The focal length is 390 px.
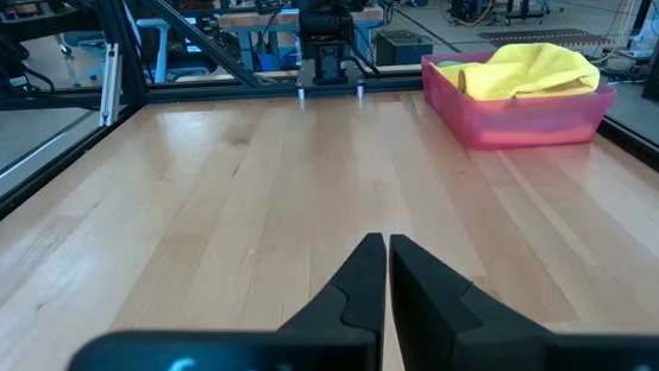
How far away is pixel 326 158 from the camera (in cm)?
47.6

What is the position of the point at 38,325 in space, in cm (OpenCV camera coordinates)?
(-20.5, 9.9, 27.3)

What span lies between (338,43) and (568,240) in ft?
1.62

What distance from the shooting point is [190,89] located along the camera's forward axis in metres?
0.72

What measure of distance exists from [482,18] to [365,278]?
4504 millimetres

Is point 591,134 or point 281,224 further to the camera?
point 591,134

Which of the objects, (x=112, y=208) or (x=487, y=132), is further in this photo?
(x=487, y=132)

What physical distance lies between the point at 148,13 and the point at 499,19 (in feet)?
13.65

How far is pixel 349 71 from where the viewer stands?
2.384 ft

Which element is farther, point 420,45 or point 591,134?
point 420,45

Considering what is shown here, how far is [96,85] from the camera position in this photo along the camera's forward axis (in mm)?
753

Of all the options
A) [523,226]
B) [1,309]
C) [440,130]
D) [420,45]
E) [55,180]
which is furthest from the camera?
[420,45]

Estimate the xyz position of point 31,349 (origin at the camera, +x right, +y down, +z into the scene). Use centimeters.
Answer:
(-19.7, 10.9, 25.6)

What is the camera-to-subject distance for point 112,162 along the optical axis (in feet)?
1.61

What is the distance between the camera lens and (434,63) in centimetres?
61.9

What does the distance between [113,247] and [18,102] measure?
1.916 ft

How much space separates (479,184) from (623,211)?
0.439ft

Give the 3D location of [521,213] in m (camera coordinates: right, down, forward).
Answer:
(0.184, 0.027, 0.363)

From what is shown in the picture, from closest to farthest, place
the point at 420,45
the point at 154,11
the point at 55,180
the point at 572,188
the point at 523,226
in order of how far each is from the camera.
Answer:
the point at 523,226 → the point at 572,188 → the point at 55,180 → the point at 154,11 → the point at 420,45

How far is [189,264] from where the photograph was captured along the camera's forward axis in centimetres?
32.2

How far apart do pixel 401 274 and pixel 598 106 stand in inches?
19.92

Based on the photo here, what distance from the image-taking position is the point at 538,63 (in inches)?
19.53

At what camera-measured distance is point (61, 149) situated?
1.762 feet
